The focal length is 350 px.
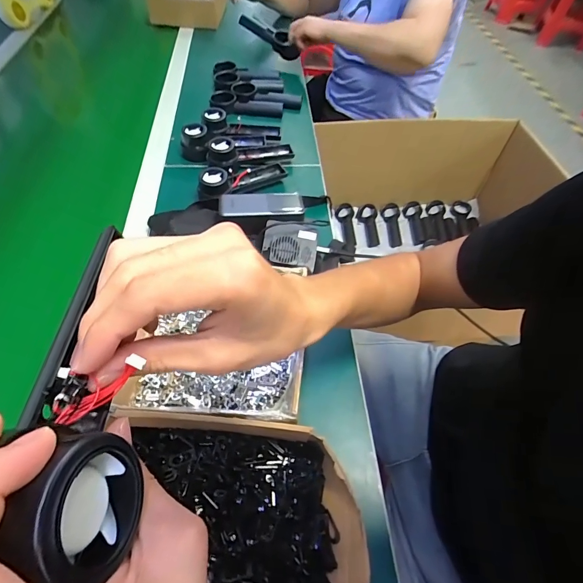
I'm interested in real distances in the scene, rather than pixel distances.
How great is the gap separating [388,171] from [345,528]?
1.094m

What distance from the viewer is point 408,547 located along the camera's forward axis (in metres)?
0.483

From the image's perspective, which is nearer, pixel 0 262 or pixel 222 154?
pixel 222 154

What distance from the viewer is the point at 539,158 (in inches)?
40.77

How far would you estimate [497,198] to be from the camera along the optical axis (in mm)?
1115

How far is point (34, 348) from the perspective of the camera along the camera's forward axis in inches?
87.25

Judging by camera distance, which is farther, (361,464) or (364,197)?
(364,197)

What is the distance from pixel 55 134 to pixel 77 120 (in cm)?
12.0

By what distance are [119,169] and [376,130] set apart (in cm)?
134.6

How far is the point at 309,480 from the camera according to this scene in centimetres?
35.6

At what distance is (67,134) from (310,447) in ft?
5.625

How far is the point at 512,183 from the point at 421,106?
36.7cm

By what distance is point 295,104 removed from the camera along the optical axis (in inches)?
32.39

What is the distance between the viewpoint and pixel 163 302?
5.62 inches

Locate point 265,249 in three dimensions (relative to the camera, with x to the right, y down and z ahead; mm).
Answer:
(-37, -60, 509)

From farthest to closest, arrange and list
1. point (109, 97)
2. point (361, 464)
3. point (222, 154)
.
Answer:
point (109, 97)
point (222, 154)
point (361, 464)

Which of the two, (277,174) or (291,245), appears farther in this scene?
(277,174)

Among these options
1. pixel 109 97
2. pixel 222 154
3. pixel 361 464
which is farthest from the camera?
pixel 109 97

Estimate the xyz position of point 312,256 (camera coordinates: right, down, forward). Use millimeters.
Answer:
(30, -51, 508)

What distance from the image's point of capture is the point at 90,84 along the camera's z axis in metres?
1.359

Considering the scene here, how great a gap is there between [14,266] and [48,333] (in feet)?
1.633

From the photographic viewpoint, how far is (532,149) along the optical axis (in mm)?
1028

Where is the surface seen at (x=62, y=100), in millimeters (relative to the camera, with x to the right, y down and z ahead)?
(-875, -732, 1364)
